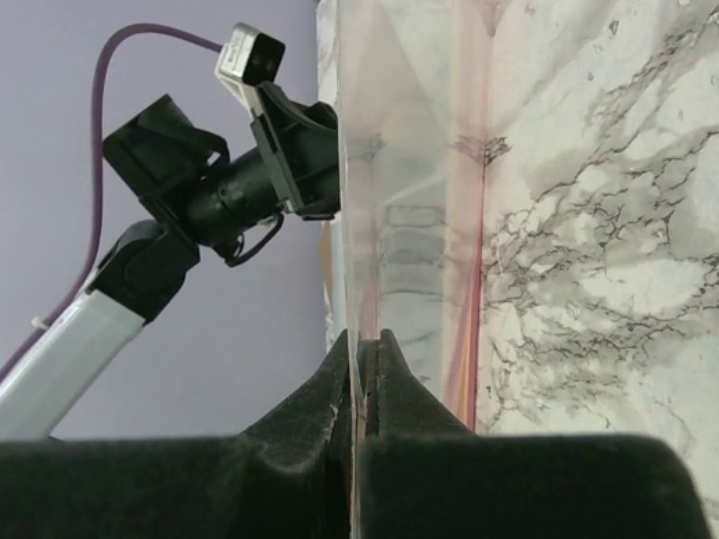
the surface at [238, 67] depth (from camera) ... 426mm
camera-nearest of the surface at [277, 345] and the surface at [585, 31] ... The surface at [585, 31]
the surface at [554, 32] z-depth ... 300mm
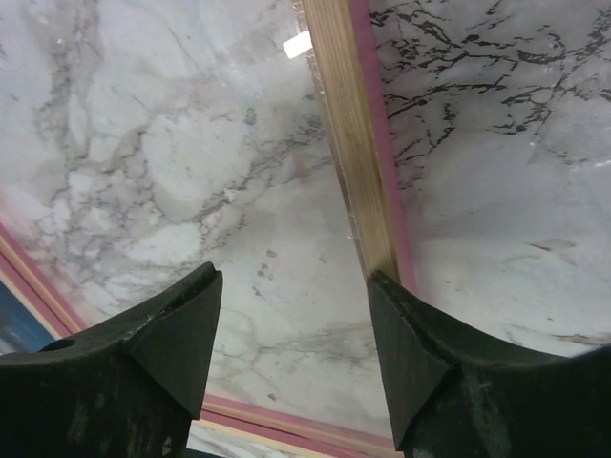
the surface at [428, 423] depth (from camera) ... 77mm
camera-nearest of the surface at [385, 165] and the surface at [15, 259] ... The surface at [385, 165]
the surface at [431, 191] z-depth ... 141mm
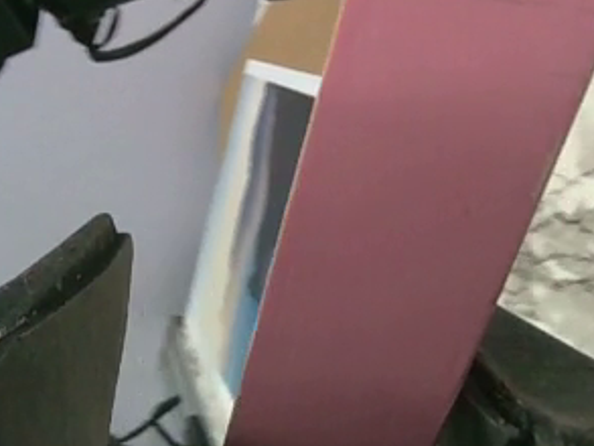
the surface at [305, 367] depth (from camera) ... 84mm
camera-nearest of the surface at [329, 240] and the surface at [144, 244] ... The surface at [329, 240]
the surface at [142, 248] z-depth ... 936mm
